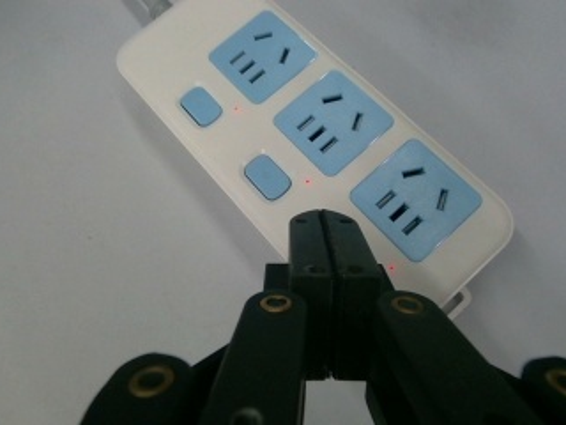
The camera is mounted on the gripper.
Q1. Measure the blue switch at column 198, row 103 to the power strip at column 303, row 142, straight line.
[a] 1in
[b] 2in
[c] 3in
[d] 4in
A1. [b]

